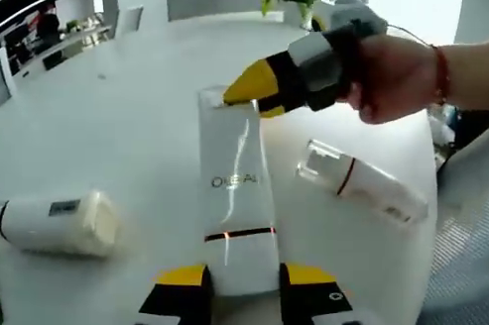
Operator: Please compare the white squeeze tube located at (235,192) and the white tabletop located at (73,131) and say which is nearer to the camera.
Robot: the white squeeze tube
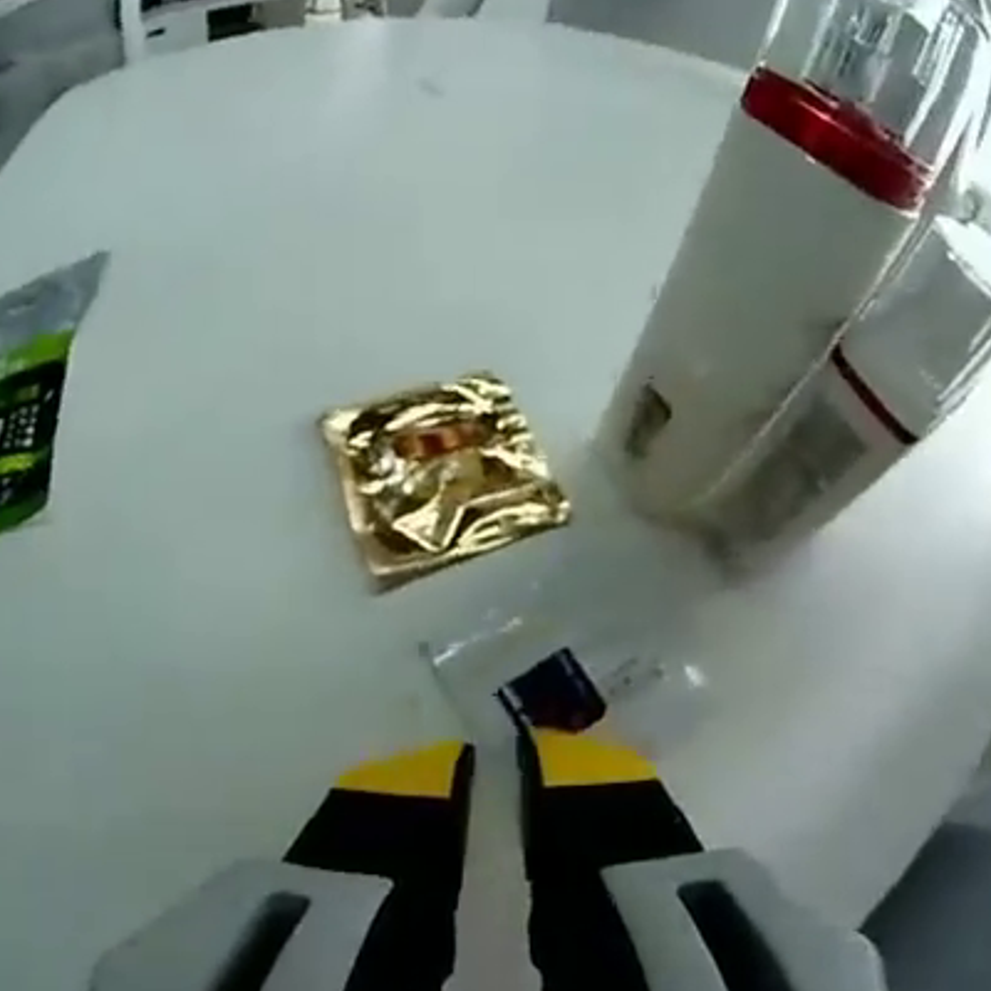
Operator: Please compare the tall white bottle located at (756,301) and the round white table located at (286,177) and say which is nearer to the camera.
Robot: the tall white bottle
